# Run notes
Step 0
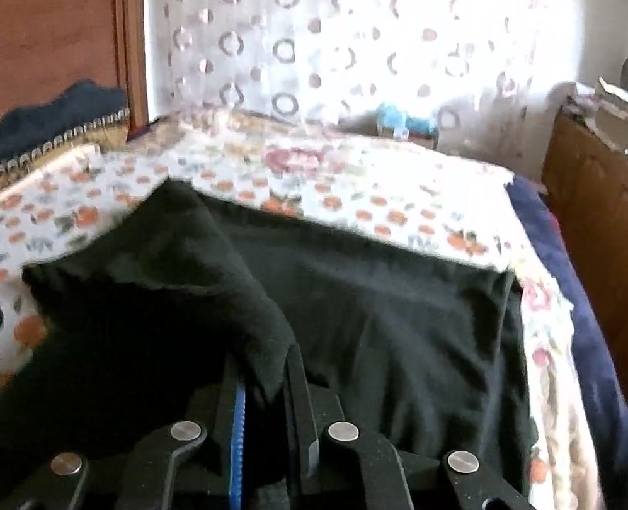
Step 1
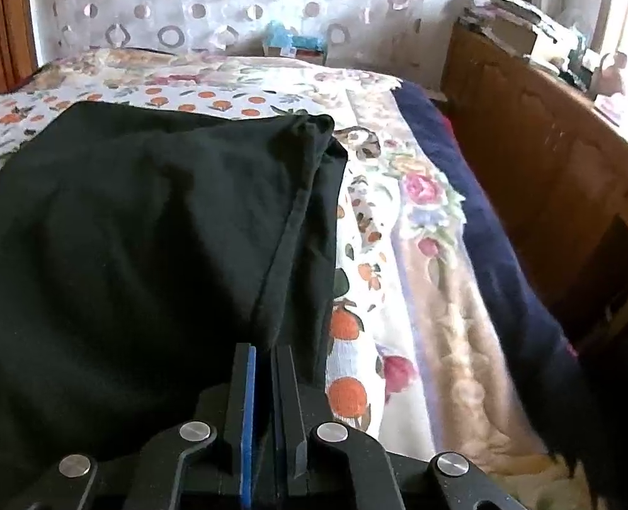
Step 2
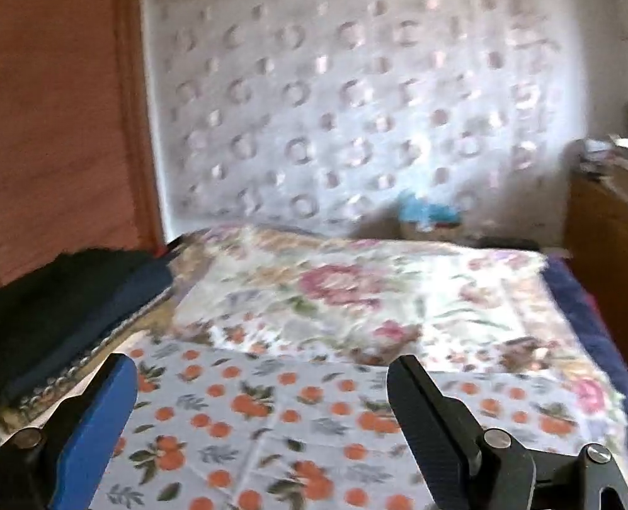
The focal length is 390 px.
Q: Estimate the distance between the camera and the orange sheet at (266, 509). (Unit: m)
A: 0.31 m.
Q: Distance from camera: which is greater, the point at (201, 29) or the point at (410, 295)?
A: The point at (201, 29).
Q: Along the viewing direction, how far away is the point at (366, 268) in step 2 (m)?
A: 1.40 m.
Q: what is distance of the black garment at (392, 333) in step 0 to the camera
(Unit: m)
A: 0.23 m.
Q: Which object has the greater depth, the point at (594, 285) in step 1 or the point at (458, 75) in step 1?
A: The point at (458, 75) in step 1.
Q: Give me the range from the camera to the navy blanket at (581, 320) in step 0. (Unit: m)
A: 0.79 m.
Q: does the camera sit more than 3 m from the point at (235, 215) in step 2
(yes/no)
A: No.
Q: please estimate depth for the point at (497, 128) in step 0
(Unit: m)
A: 1.92 m.
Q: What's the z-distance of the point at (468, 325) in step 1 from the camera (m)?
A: 0.61 m.
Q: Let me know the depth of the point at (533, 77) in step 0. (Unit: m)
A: 1.72 m.
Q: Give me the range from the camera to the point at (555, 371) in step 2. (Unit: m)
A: 0.85 m.
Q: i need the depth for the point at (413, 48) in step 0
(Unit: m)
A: 1.84 m.
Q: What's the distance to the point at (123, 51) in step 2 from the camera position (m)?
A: 1.01 m.
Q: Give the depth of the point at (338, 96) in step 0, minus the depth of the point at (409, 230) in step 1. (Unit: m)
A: 1.27 m.
